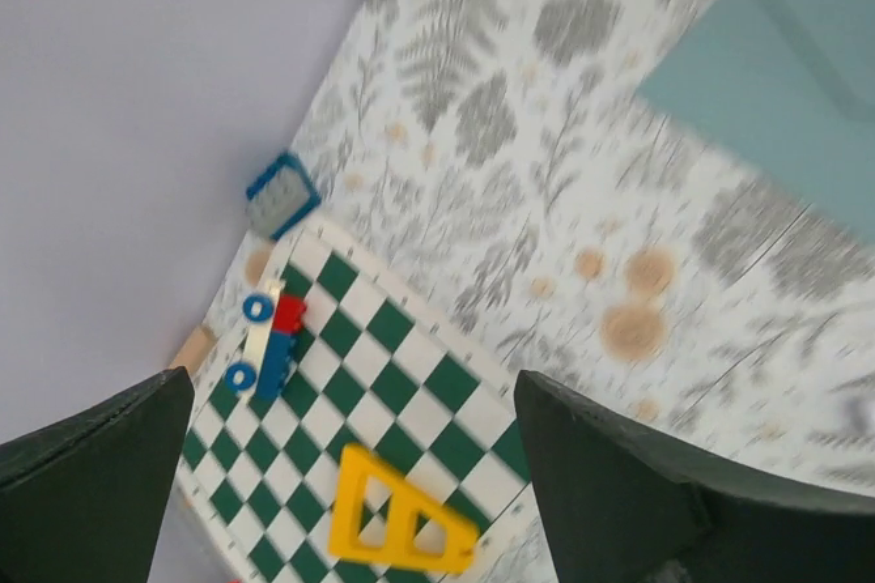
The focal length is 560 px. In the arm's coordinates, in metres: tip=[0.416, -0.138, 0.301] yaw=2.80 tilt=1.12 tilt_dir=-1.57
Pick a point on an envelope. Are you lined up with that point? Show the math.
Envelope: at (782, 77)
Going straight down, the gripper lands at: (593, 388)
Offset right in the image ≈ 0.120 m
Offset up in the image ≈ 0.187 m
Image right, in the arm's axes = (cos(yaw), sin(yaw)) = (cos(2.80), sin(2.80)) = (-0.942, 0.335)
Image up, in the arm's axes = (-sin(yaw), cos(yaw)) = (-0.335, -0.942)
Move = offset right * image right + offset up * image up = 0.120 * (-0.942, 0.335) + 0.187 * (-0.335, -0.942) = (-0.176, -0.136) m
Goal = tip + move = (0.416, -0.138) + (-0.176, -0.136) = (0.240, -0.274) m
Distance to move = sqrt((-0.176)^2 + (-0.136)^2) = 0.222 m
Lined up (within 0.02 m)? 0.222 >= 0.02, so no
